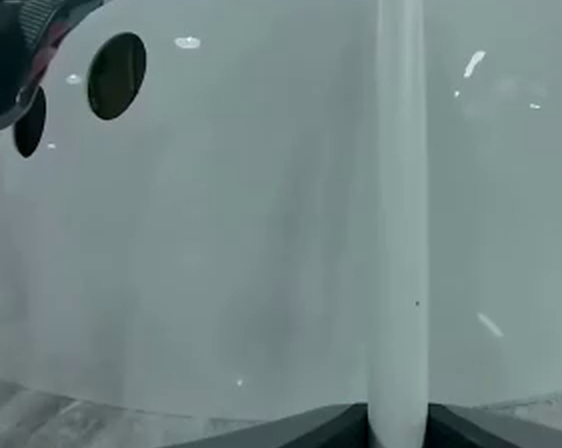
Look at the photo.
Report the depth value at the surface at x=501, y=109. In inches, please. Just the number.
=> 8.4
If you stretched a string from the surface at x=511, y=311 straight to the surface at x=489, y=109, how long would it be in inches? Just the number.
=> 8.0
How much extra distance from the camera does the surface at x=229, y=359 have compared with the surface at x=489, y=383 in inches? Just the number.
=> 3.7
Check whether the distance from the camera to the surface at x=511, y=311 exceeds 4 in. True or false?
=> True.
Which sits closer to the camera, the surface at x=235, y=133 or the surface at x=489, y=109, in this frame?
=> surface at x=489, y=109
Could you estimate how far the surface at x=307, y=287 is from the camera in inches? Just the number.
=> 11.6
